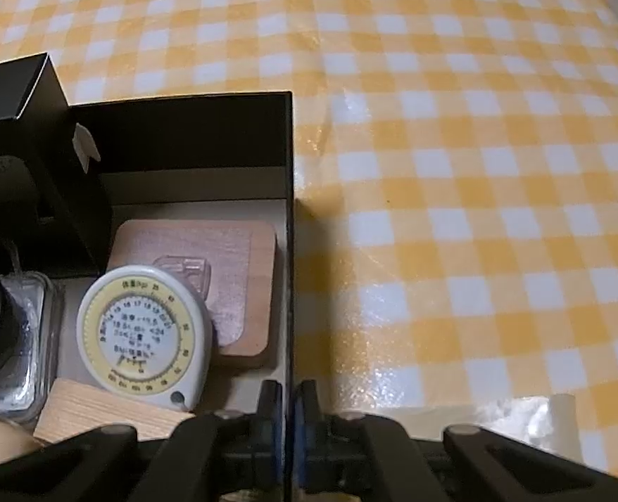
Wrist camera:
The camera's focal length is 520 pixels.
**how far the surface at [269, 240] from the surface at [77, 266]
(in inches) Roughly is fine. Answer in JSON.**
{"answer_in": 4}

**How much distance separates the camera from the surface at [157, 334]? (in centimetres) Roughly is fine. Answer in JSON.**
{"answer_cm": 18}

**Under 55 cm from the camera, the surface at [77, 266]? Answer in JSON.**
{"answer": true}

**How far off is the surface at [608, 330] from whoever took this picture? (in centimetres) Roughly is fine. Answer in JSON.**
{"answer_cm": 22}

